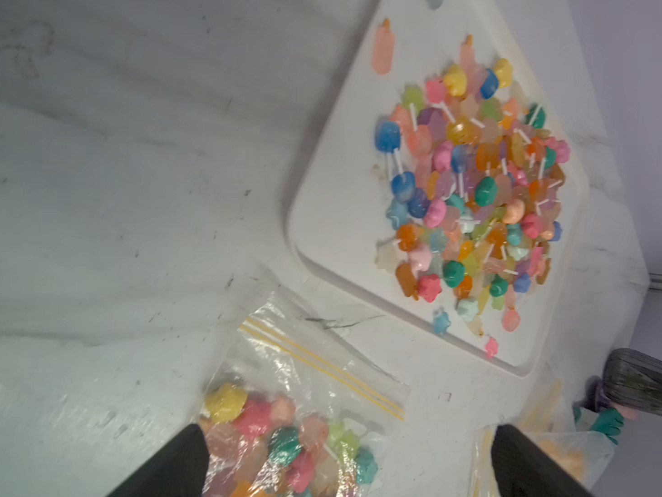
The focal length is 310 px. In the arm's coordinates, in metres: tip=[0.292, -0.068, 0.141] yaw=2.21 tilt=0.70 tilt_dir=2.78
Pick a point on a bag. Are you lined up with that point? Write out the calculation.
Bag: pixel (284, 454)
Going straight down, the gripper lands at: (245, 337)
Error right in the picture: about 0.022 m
Error up in the picture: about -0.081 m
Picture right, in the arm's axes = (cos(yaw), sin(yaw)) = (cos(2.21), sin(2.21)) = (-0.597, 0.803)
Picture up, in the arm's axes = (-sin(yaw), cos(yaw)) = (-0.803, -0.597)
Move = error right * picture right + error up * picture up = 0.022 * (-0.597, 0.803) + (-0.081) * (-0.803, -0.597) = (0.052, 0.066) m
New position = tip + move = (0.292, -0.068) + (0.052, 0.066) = (0.344, -0.002) m
Length of the move = sqrt(0.052^2 + 0.066^2) = 0.084 m
Lined up (within 0.02 m)? 0.084 >= 0.02, so no
